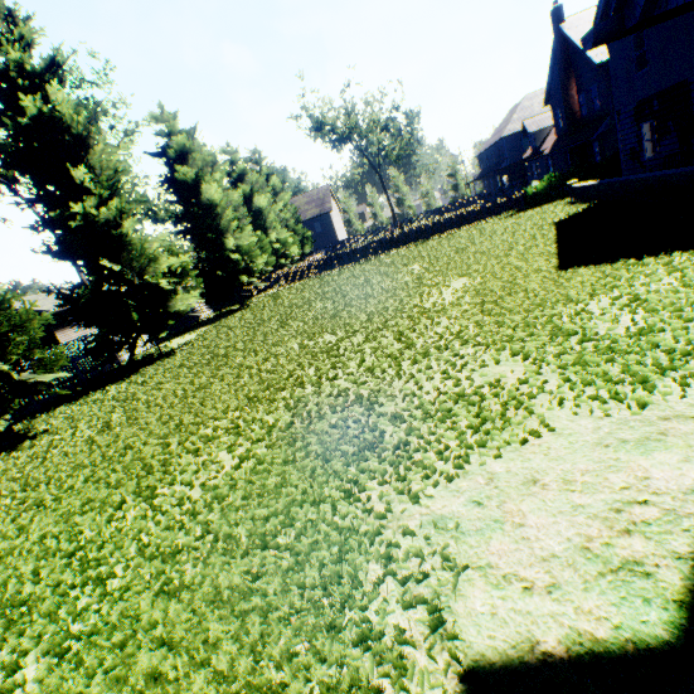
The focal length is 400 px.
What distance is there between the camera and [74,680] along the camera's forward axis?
9.71 feet

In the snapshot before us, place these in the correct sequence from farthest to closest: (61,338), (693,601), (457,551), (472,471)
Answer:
1. (61,338)
2. (472,471)
3. (457,551)
4. (693,601)

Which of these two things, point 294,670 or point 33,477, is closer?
point 294,670

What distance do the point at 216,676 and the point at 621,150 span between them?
25.5m

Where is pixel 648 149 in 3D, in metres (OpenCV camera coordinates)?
(13.67, -8.97, 18.04)

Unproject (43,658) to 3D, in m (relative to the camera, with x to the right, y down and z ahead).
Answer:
(-2.54, 2.61, 3.41)

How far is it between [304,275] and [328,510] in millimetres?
26652

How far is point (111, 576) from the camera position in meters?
4.09

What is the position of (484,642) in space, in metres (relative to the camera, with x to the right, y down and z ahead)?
(0.81, 1.74, 2.32)

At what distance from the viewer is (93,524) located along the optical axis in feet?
17.2

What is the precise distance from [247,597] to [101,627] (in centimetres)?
135

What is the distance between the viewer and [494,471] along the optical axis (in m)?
3.67

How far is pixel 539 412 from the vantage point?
165 inches

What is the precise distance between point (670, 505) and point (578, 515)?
59 cm

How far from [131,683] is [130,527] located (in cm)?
238

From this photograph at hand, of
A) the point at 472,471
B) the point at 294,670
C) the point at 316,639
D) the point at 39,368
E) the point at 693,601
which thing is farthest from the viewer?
the point at 39,368

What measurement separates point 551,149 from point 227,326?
32607 millimetres

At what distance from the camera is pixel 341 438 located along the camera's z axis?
5.23 meters

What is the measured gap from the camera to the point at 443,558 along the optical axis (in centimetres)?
294

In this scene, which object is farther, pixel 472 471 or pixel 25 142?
pixel 25 142

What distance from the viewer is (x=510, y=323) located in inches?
281

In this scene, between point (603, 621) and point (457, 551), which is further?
point (457, 551)

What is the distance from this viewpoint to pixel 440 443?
14.3 ft
